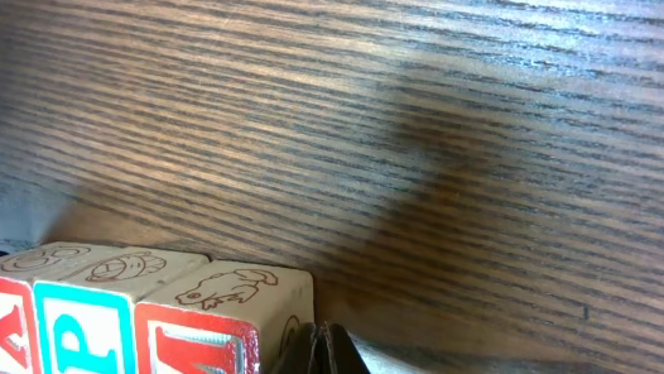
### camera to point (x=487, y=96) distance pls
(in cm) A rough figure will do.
about 9 cm

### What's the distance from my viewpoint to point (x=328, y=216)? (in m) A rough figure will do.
about 0.10 m

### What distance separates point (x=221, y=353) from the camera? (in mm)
about 79 mm

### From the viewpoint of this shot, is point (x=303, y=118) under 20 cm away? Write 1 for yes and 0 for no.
1

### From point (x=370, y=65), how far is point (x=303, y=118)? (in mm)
about 20 mm

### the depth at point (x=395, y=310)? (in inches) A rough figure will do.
about 4 in

